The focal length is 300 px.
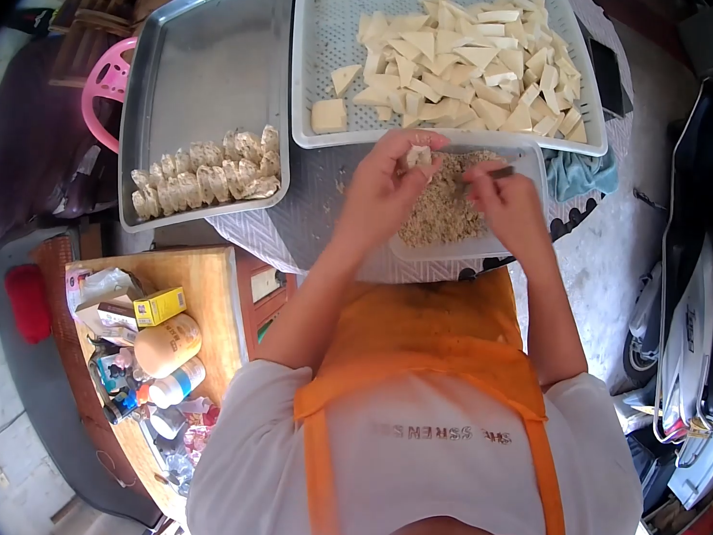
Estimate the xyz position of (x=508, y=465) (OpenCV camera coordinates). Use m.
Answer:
(0.109, 0.144, 0.158)

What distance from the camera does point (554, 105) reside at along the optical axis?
31.1cm

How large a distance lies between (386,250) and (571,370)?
0.302 metres

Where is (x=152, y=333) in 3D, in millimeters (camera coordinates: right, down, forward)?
(-415, 125, 483)

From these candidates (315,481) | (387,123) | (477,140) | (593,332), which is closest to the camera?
(315,481)

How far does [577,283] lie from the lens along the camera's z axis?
1.021m

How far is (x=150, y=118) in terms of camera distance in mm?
395

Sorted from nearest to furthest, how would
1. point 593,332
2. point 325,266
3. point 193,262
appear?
point 325,266 → point 193,262 → point 593,332

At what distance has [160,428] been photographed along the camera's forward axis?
571 millimetres

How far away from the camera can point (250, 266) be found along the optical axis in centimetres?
72.4

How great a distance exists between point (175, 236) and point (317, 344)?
1127 millimetres

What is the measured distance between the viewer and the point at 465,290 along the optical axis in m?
0.439

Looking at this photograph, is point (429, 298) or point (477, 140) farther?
point (429, 298)

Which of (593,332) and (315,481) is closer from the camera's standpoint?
(315,481)

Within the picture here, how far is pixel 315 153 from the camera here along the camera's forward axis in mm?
396

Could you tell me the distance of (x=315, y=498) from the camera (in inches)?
5.66

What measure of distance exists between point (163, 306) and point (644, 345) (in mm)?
1589

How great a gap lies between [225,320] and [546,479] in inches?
25.23

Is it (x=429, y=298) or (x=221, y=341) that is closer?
(x=429, y=298)

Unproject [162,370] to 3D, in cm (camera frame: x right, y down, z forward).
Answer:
(-41.5, 20.9, 50.1)

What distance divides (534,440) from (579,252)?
3.892 ft

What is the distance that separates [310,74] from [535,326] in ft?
1.514

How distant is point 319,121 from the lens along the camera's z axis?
365mm
